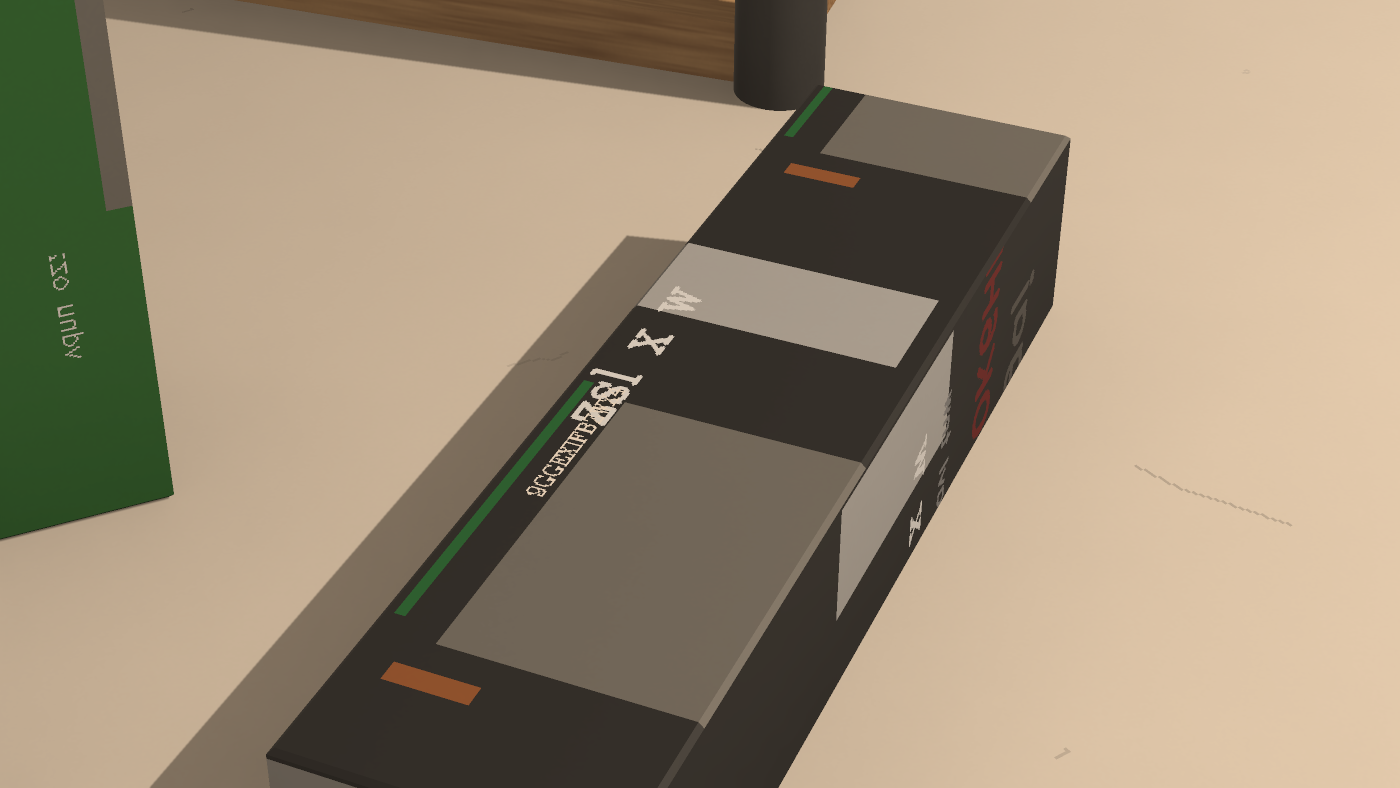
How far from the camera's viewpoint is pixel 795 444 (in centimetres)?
36.0

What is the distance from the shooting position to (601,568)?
0.337 metres

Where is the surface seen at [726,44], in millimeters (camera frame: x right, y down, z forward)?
(6, -74, 524)

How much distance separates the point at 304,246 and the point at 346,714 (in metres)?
0.177

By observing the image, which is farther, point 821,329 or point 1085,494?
point 1085,494

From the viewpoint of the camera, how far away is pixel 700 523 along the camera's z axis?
0.345 m

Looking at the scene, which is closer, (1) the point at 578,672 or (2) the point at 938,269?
(1) the point at 578,672

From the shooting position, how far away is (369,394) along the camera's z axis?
1.422 ft

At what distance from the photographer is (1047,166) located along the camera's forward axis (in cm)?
42.7

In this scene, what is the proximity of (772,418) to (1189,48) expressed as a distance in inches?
8.56

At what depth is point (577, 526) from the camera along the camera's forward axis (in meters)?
0.344

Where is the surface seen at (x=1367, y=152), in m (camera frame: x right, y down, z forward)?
(0.136, -0.049, 0.506)

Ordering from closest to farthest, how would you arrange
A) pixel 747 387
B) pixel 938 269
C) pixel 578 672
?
pixel 578 672 → pixel 747 387 → pixel 938 269

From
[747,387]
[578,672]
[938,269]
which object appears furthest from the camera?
[938,269]

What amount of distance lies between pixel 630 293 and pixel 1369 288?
0.138 meters

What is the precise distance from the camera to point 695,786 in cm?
31.4

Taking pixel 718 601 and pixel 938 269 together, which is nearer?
pixel 718 601

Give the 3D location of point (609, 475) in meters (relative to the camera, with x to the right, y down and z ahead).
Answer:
(-0.013, 0.012, 0.354)

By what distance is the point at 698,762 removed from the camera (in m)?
0.313

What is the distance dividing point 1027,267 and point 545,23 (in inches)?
5.99

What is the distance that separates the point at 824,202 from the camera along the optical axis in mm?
416

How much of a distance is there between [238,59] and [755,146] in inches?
4.60

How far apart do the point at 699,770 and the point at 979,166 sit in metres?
0.150
